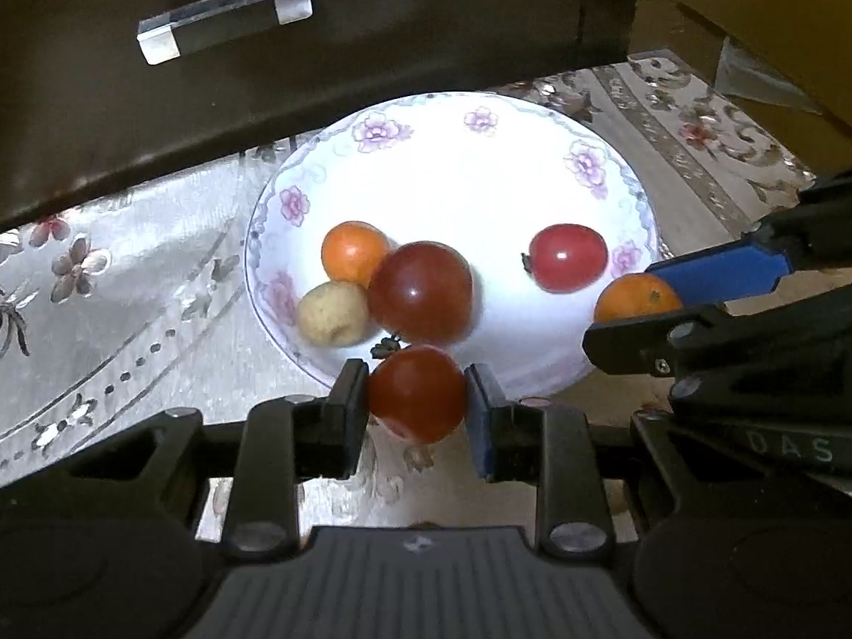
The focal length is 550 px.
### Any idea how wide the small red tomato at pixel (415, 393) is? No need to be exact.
roughly 25 millimeters

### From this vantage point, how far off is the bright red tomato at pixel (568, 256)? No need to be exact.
About 216 millimeters from the camera.

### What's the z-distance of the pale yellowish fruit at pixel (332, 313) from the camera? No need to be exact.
Close to 201 millimeters.

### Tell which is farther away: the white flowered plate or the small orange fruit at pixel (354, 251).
The white flowered plate is more distant.

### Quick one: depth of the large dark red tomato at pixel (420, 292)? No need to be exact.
It's 196 millimeters away.

